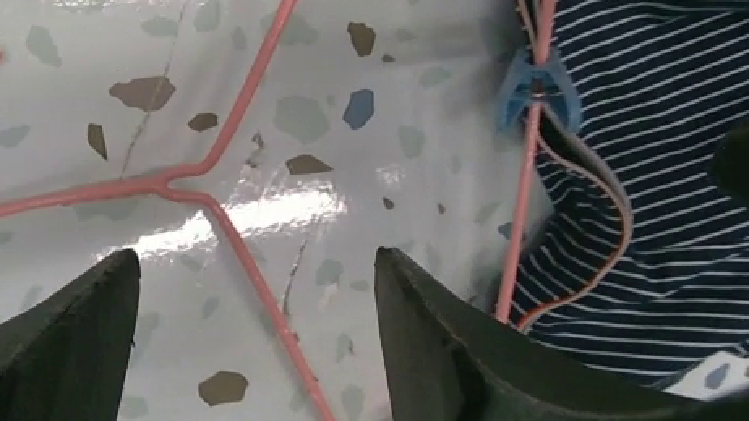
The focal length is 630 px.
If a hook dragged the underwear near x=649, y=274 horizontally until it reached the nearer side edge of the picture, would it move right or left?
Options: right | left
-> right
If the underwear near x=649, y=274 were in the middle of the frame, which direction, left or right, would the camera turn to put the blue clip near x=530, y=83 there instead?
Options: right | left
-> left
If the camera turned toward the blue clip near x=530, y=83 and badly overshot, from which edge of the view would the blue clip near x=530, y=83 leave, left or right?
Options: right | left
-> left
